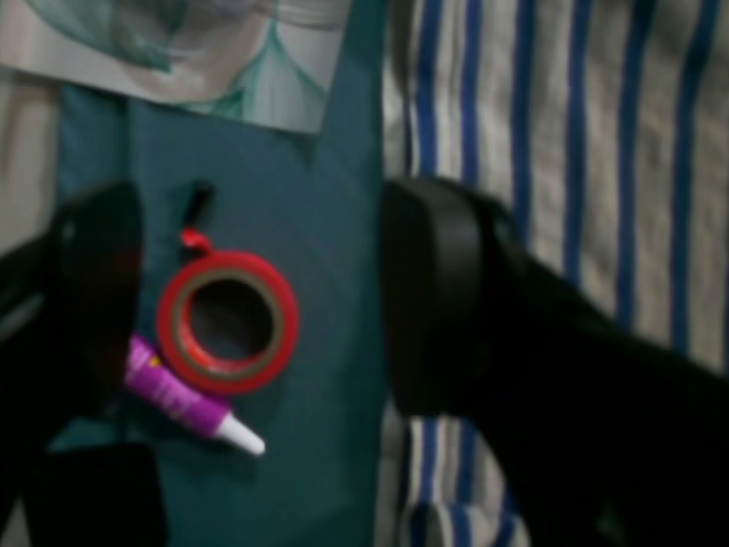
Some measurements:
Prompt: In this picture, how far from the camera is the red tape roll at pixel (227, 321)?
Response: It's 198 millimeters away.

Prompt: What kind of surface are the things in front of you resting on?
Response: They're resting on a dark teal surface, with blue-striped fabric to the right.

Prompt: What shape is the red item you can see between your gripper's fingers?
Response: A round ring

Prompt: What depth would a depth sensor at the camera report for the purple tube at pixel (185, 394)?
Response: Around 187 millimeters.

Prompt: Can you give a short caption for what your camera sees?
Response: Tape roll and tube beside striped fabric

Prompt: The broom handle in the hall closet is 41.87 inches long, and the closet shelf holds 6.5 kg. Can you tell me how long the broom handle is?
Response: The broom handle is 41.87 inches long.

Prompt: What's the z-distance of point (518, 118) from the camera?
Response: The camera is 197 millimeters from point (518, 118).

Prompt: Can you tell how far the spot at pixel (690, 147) is from the camera?
Response: I'd estimate 202 millimeters.

